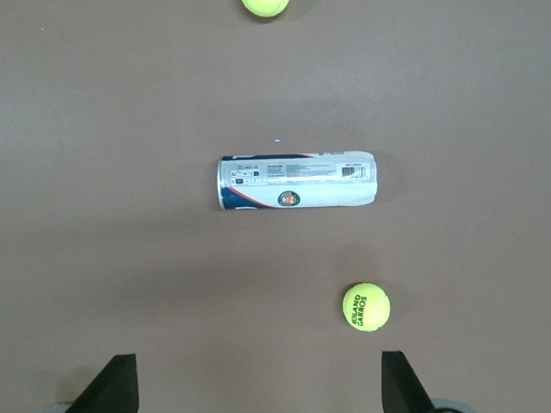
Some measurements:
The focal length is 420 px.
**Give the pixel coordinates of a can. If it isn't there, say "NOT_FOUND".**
296,181

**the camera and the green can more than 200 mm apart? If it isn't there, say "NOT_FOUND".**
NOT_FOUND

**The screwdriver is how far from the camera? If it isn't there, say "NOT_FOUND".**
NOT_FOUND

